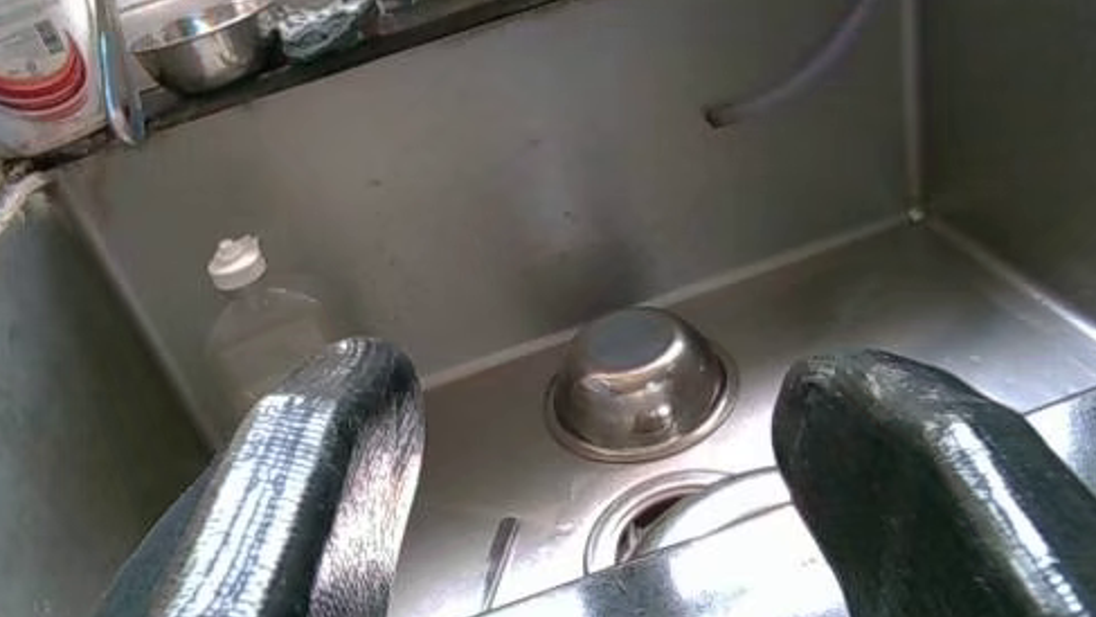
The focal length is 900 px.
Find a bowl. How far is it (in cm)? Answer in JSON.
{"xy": [214, 48], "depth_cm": 49.4}
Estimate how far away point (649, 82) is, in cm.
55.8
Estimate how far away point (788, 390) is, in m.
0.101
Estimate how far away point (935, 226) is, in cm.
61.8
